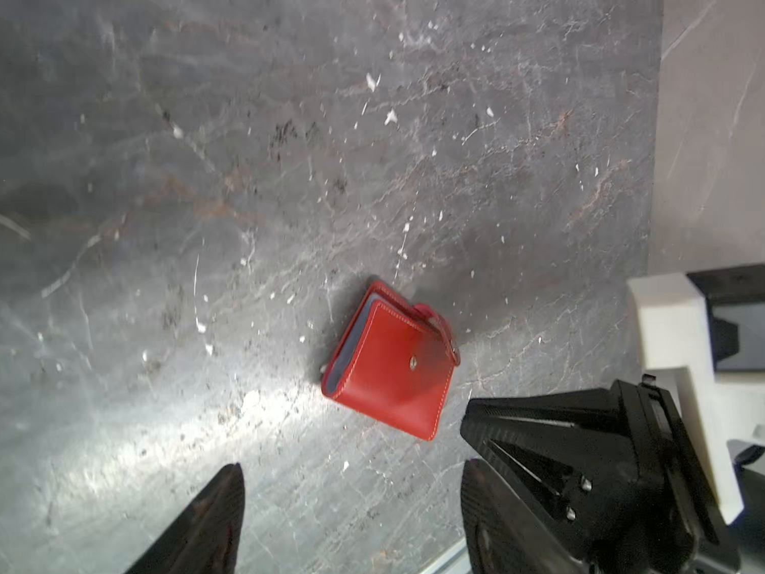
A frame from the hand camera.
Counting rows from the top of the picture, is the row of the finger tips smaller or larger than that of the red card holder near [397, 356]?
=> larger
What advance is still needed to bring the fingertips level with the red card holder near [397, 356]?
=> 0.129 metres
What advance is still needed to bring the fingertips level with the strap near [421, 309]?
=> 0.167 metres
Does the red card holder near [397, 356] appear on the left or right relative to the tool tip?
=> right
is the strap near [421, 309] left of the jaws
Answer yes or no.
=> no
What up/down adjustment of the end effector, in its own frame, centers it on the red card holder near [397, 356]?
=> down: 0.056 metres
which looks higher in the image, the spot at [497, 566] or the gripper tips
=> the gripper tips
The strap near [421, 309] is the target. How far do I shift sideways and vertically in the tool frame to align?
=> right: 0.054 metres, down: 0.044 metres
